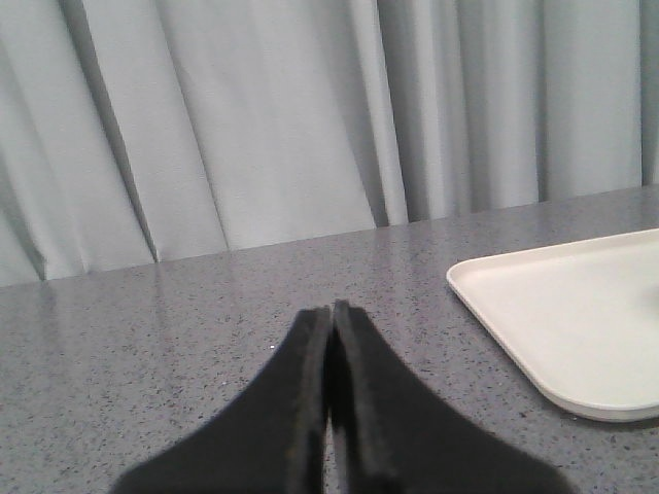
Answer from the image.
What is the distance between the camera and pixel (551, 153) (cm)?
roughly 67.7 centimeters
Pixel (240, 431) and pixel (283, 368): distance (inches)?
roughly 0.8 inches
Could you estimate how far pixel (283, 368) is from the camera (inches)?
roughly 3.3 inches
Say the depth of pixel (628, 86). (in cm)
roughly 62.0 centimeters
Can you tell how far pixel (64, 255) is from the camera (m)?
roughly 0.623 meters
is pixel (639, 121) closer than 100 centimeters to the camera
yes
